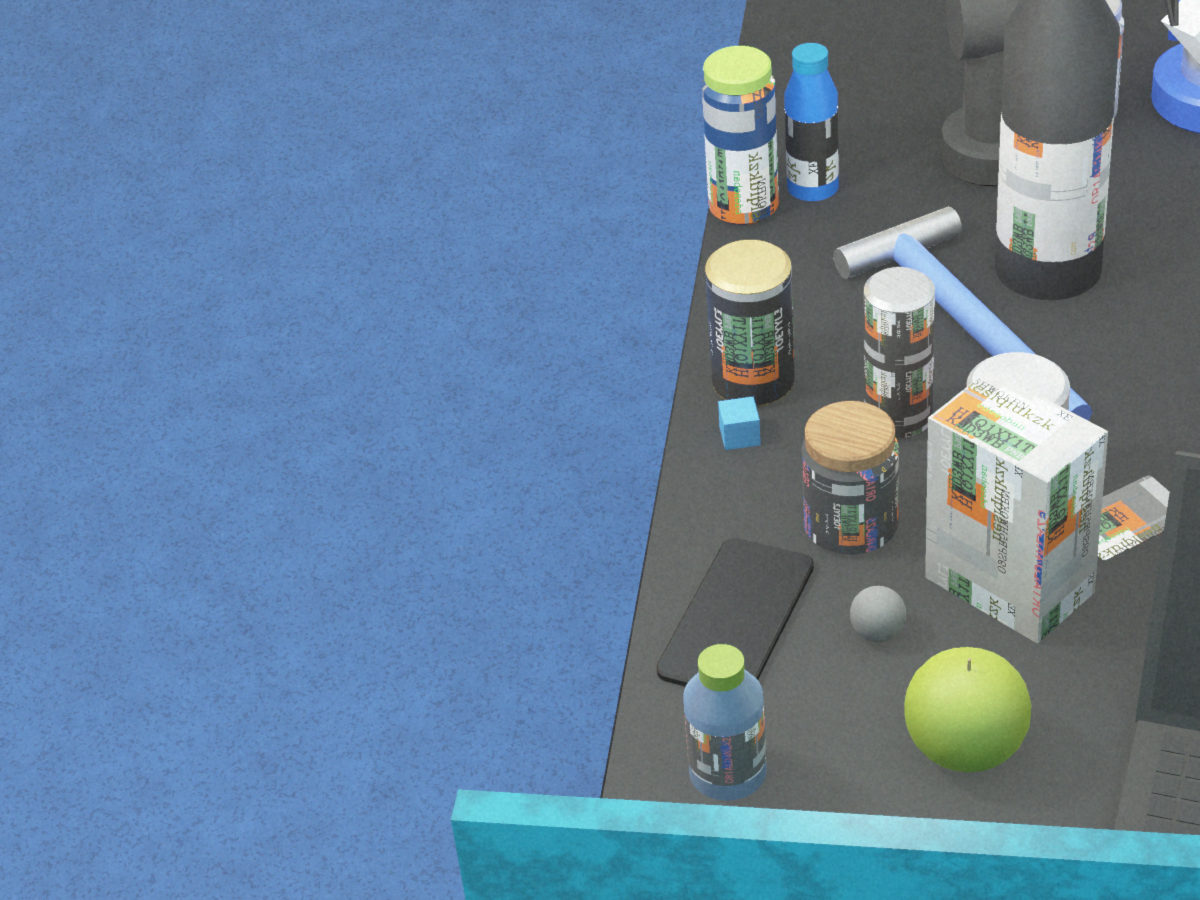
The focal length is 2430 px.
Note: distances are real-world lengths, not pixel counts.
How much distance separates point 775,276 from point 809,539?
0.671 feet

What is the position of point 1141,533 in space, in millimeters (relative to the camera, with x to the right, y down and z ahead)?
(399, 61, 1790)

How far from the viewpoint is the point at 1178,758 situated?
1.61 metres

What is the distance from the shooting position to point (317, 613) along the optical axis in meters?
2.71

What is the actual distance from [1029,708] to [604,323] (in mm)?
1507

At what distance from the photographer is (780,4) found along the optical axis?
237.0 centimetres

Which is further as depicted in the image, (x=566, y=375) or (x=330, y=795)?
(x=566, y=375)

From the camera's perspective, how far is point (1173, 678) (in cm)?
162.9

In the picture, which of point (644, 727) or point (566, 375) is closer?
point (644, 727)

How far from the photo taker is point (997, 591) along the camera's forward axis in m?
1.72

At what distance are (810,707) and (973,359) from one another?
0.40 metres

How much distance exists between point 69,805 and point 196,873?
175mm

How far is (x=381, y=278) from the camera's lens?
3.16m

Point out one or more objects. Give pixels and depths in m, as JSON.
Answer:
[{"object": "block", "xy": [739, 423], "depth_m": 1.877}, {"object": "bottle", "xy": [725, 726], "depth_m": 1.583}]

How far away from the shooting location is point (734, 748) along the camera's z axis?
1.60 metres

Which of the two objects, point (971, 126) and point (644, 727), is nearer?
point (644, 727)

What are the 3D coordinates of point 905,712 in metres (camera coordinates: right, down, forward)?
(0.204, 0.175, 1.625)

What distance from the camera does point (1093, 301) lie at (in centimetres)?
199.5
